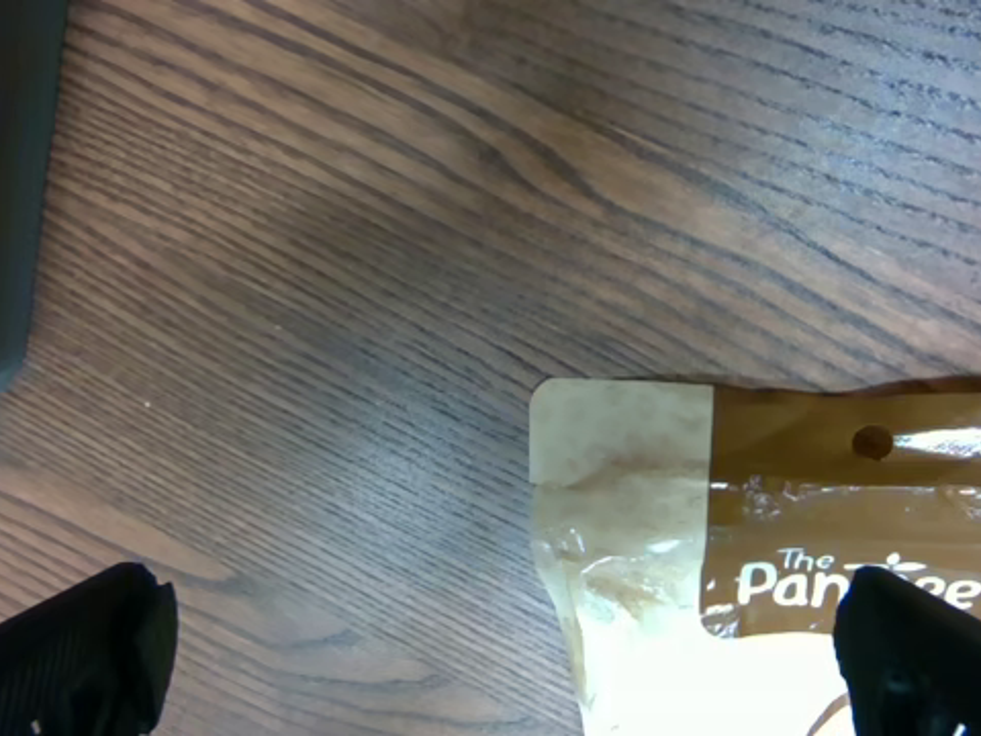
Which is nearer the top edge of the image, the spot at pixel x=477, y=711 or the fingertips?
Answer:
the fingertips
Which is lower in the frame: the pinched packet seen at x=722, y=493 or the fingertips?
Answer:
the fingertips
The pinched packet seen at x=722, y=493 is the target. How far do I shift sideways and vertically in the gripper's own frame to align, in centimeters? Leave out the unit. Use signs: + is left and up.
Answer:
[-5.6, -2.0]
